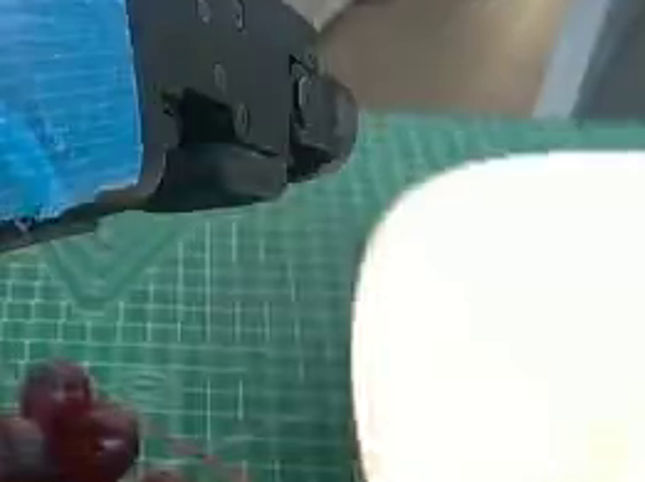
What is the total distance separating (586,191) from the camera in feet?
1.10

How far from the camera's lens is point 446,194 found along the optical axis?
0.994 ft

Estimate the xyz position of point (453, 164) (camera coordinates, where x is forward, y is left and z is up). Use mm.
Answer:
(445, -55, 32)

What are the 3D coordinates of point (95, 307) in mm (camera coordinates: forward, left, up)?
(326, 77, -22)

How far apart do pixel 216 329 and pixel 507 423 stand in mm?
97

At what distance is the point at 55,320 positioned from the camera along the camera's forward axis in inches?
12.51

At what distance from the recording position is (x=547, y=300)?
13.03 inches

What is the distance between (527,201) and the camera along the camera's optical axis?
0.33 meters

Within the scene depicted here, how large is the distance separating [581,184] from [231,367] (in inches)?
4.97

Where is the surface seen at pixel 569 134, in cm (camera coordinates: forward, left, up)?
(48.5, -11.1, 4.7)

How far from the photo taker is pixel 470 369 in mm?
304

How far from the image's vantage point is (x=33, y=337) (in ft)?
1.01

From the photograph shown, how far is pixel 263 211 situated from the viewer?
1.289 feet

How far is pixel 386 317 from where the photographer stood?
0.26 meters
